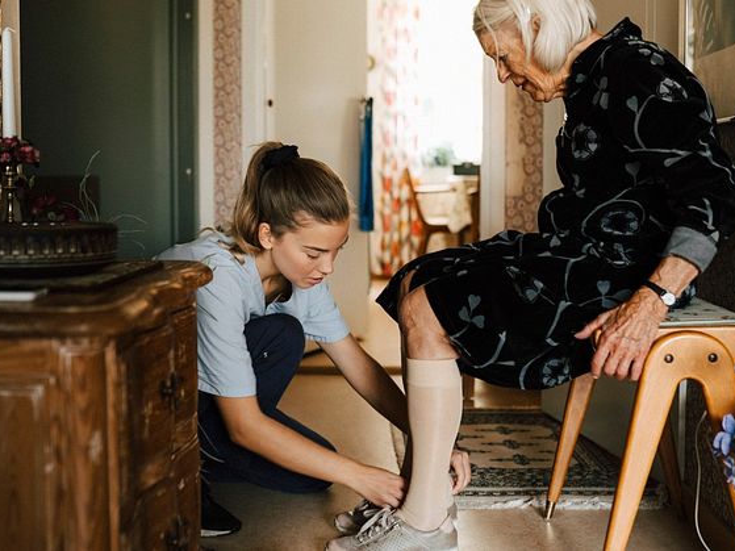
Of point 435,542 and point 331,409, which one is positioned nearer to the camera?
point 435,542

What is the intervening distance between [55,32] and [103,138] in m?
0.46

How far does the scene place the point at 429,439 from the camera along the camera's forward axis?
71.5 inches

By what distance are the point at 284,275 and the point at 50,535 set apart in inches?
40.0

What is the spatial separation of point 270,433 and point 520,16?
0.93 meters

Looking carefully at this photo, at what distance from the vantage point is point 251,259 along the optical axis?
6.48 ft

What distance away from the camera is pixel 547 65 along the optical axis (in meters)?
1.81

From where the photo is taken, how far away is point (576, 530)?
217 cm

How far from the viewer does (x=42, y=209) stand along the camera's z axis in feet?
5.67

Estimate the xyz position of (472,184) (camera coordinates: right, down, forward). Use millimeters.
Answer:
(804, -694, 7260)

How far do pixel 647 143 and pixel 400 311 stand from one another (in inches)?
22.4

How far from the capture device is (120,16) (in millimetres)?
3642

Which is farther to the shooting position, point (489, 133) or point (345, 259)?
point (345, 259)

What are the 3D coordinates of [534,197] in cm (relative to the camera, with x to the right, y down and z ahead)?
(70, -33, 401)

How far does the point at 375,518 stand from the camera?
1.89m

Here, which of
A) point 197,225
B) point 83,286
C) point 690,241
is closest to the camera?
point 83,286

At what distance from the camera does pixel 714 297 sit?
213cm

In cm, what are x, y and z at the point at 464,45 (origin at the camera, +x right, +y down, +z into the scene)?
(91, -215, 884)

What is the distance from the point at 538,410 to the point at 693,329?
1840 mm

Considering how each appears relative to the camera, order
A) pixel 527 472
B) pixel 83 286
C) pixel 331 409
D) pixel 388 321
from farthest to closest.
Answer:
pixel 388 321
pixel 331 409
pixel 527 472
pixel 83 286

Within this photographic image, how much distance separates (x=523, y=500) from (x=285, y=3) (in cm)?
314

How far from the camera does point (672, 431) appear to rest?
230 centimetres

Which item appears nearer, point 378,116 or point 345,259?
point 345,259
